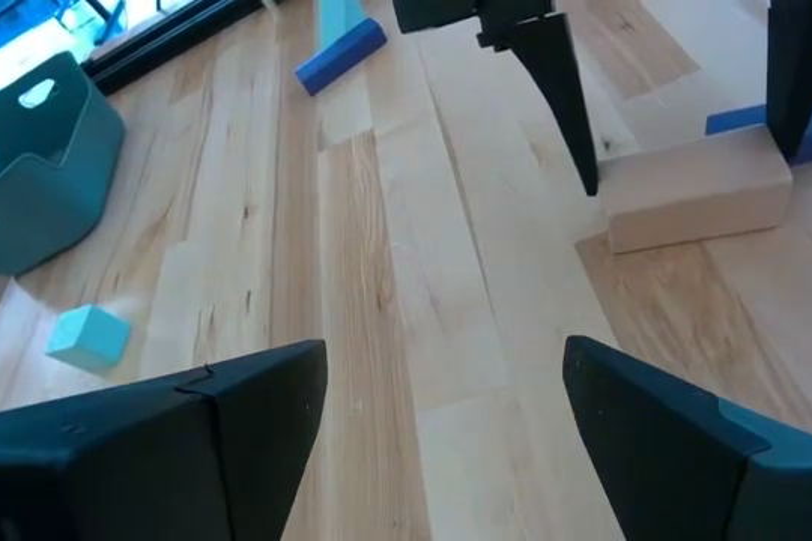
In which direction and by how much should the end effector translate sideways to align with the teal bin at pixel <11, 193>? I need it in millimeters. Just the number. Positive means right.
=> -299
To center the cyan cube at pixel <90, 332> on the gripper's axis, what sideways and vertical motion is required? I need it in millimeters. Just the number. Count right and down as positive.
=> (-201, 80)
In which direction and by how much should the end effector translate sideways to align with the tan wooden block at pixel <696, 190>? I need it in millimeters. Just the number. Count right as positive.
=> 103
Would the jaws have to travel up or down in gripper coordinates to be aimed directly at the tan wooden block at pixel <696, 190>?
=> up
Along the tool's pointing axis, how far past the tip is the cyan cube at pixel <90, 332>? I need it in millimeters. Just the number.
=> 172
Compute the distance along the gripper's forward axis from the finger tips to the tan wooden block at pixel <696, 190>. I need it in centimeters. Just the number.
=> 8.8
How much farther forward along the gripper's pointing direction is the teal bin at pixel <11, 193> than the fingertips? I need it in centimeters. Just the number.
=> 26.0
